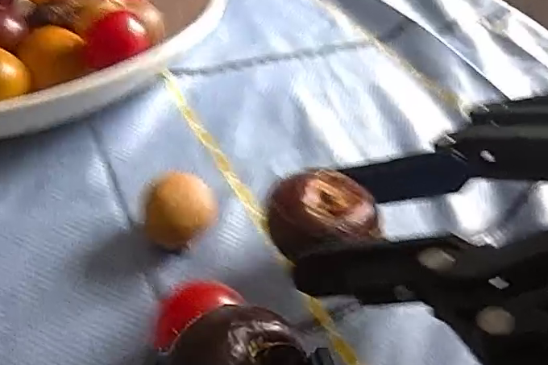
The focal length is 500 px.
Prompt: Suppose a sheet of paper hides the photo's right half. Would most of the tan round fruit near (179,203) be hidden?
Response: No

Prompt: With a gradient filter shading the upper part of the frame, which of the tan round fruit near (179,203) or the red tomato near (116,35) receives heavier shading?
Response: The red tomato

